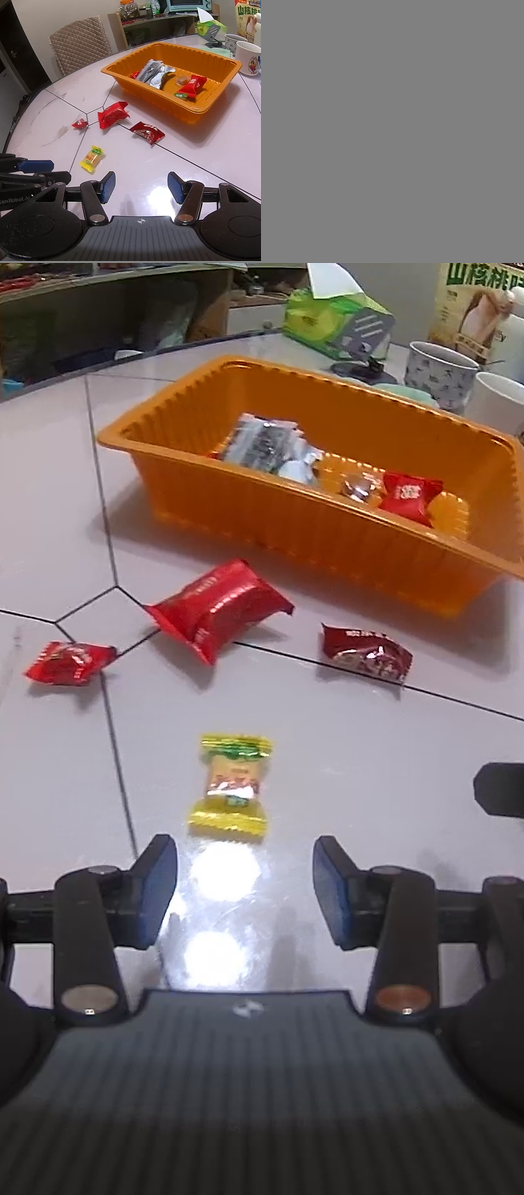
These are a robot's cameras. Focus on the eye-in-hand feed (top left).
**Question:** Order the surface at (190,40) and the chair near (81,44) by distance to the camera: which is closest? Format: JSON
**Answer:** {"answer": "surface at (190,40)"}

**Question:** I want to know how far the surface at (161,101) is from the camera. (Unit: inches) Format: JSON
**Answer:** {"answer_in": 10.6}

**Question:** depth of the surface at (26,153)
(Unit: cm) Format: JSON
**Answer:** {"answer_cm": 34.0}

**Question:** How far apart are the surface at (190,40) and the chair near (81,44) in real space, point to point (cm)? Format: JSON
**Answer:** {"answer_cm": 82.7}

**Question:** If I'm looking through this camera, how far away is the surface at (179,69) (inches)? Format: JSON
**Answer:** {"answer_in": 15.1}

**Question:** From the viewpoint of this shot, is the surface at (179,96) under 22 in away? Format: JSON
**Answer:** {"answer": true}

